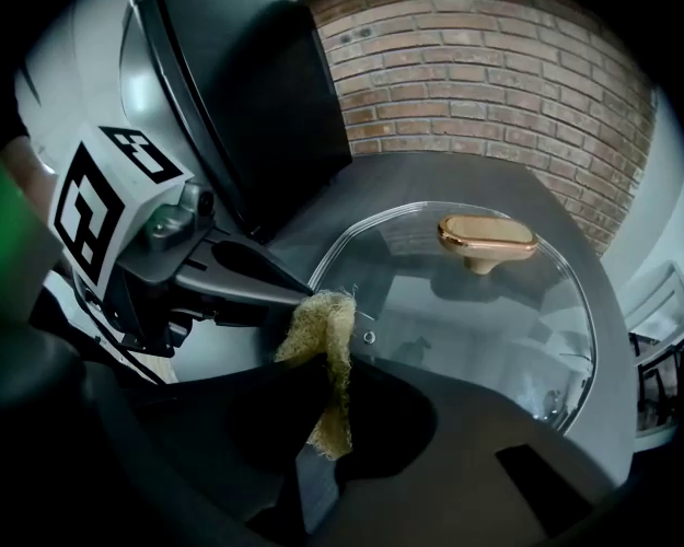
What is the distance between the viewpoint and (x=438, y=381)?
96 mm

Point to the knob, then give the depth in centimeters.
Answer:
(487,241), 8.5 centimeters

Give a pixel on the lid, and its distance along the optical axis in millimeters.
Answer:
[483,323], 112 millimeters

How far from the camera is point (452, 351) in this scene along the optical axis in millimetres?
107

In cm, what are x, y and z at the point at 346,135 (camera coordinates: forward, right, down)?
(36.8, 1.4, -37.5)

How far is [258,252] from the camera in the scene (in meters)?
0.133

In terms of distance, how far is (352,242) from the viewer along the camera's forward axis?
0.219 metres

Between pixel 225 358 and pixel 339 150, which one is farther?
pixel 339 150

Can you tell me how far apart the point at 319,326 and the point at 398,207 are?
0.210 meters

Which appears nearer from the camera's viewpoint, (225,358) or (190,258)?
(190,258)

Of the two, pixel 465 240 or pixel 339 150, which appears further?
pixel 339 150

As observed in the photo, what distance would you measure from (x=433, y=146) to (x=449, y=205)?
1.395 ft

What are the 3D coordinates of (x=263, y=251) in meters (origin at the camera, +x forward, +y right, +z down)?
(0.142, -0.072, -0.021)

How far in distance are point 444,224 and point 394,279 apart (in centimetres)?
7.6

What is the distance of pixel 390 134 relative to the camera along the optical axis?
1.547 ft

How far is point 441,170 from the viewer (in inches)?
13.12

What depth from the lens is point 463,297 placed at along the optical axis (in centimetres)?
13.1

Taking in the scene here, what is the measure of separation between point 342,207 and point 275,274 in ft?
0.702

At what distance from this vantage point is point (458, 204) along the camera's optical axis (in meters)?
0.214
